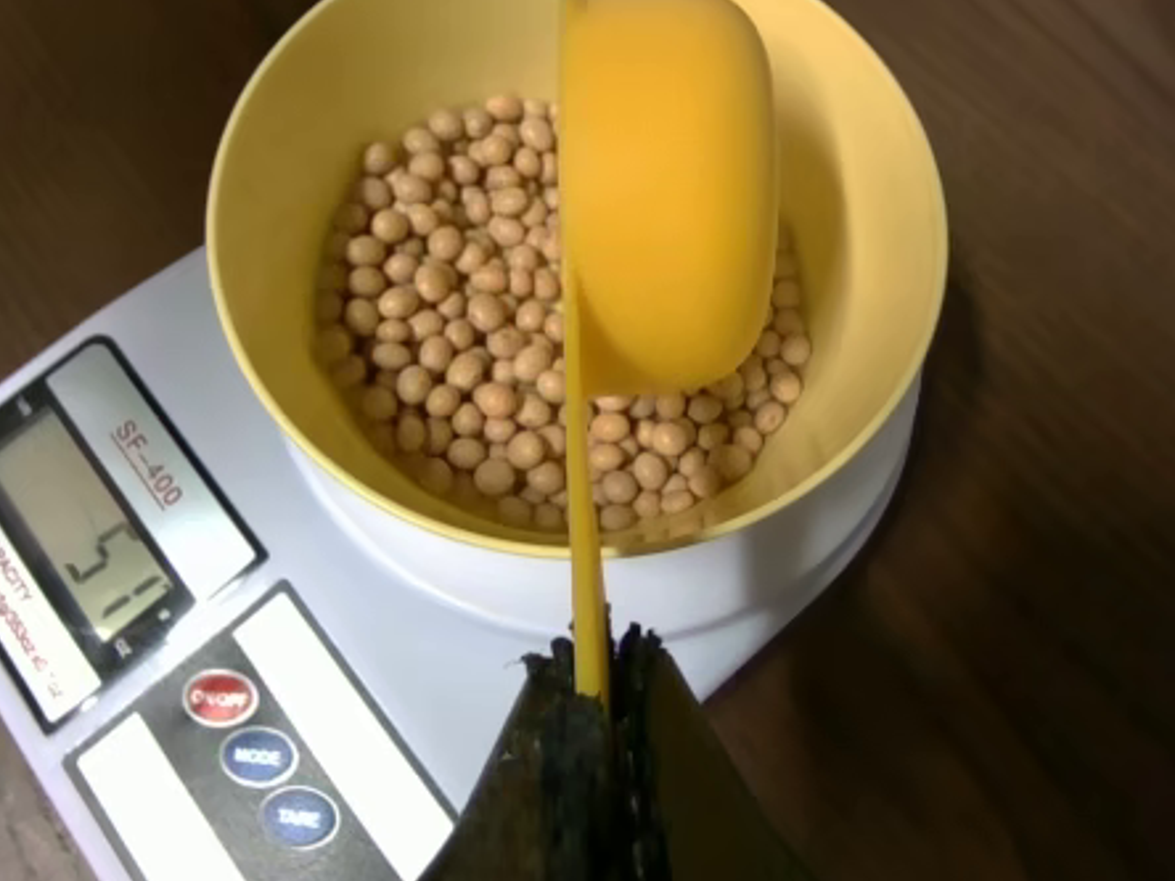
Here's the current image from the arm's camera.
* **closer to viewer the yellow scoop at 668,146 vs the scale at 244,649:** The yellow scoop
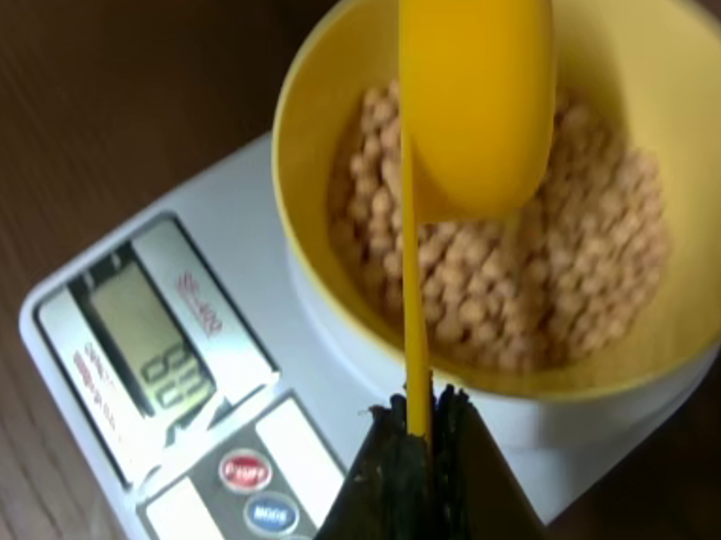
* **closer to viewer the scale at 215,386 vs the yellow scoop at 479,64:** The yellow scoop
